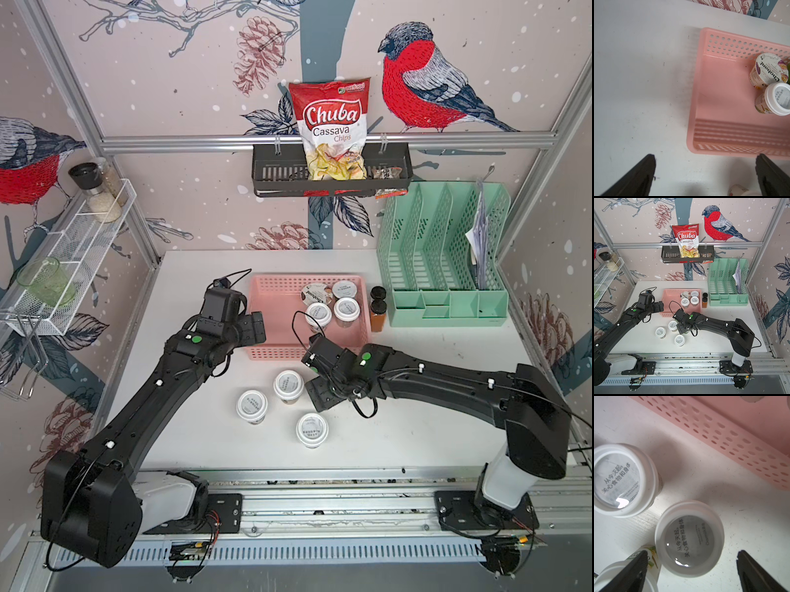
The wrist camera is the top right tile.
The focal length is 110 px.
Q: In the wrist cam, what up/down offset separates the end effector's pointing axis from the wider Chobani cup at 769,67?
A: up: 19 millimetres
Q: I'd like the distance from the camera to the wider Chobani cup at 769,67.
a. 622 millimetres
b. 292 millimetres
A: b
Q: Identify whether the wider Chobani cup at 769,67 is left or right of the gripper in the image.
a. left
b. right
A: b
